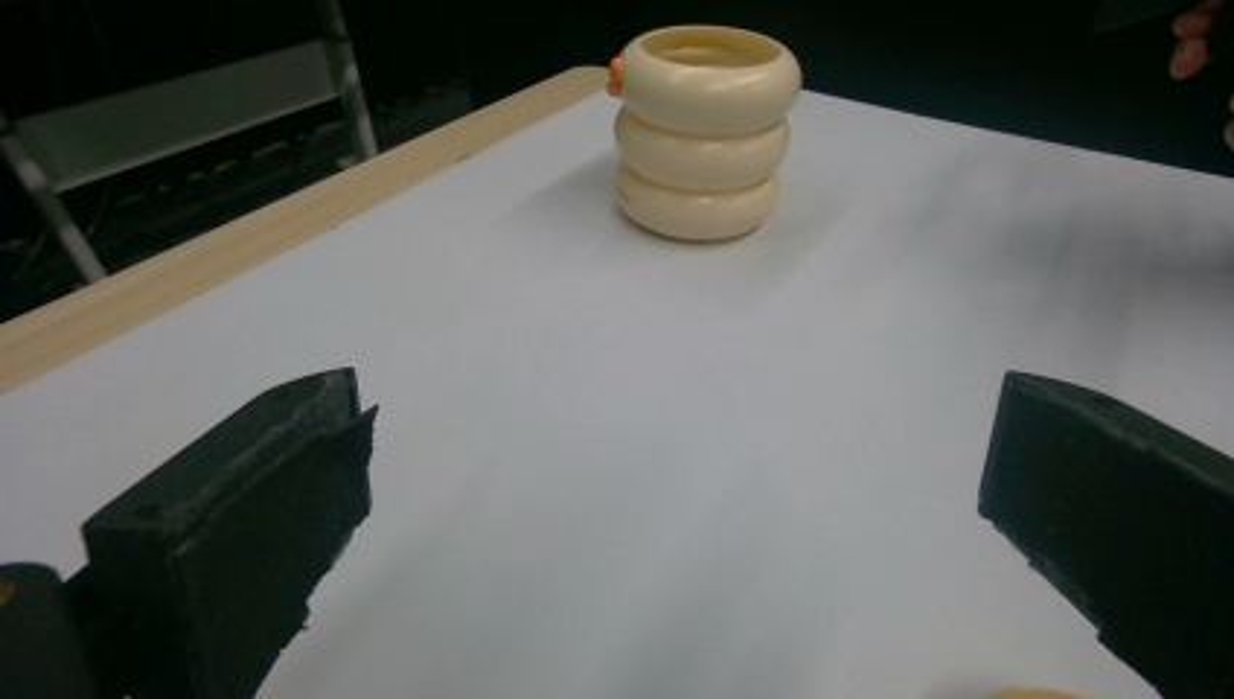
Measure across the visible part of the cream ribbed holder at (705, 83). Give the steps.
True span ≈ 9.6 cm
Opposite edges: (615, 133), (787, 133)
Span in pixels = 787 - 615 = 172 px
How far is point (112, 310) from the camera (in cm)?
35.4
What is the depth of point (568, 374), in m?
0.293
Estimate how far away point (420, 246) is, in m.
0.371
